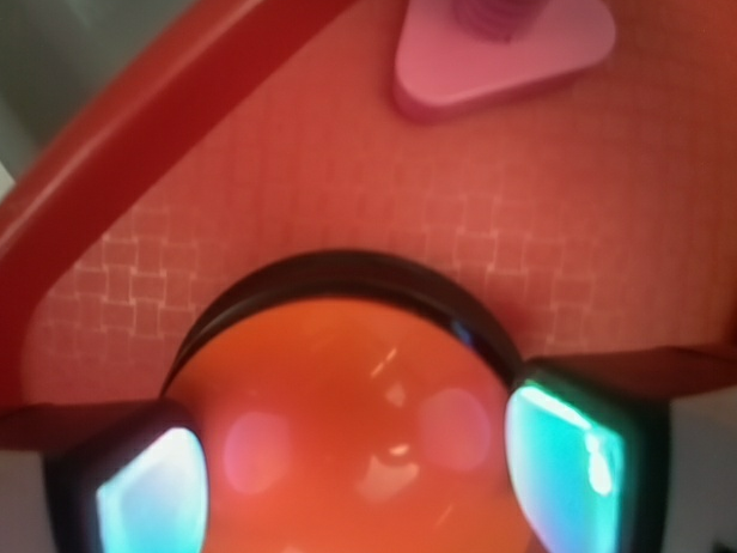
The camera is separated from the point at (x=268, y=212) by 9.5cm.
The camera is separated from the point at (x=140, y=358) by 9.7cm.
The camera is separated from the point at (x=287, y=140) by 9.4cm.
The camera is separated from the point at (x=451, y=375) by 7.0cm.
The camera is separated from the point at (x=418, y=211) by 9.5cm.
